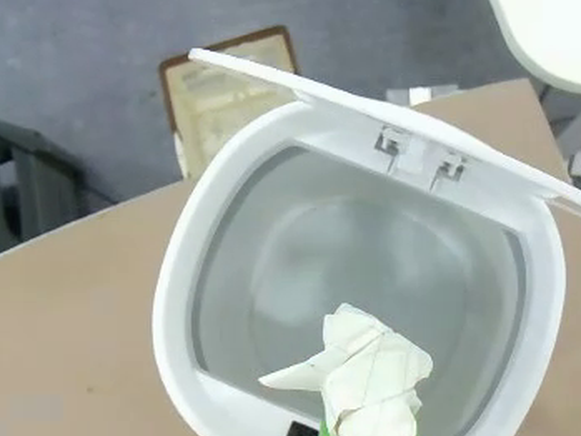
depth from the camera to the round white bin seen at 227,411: Close to 196 mm.
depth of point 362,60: Close to 1300 mm.
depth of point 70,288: Close to 347 mm.
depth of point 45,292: Close to 348 mm.
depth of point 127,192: Close to 1293 mm.
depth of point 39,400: Close to 338 mm.
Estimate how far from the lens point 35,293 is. It's 349 mm away.
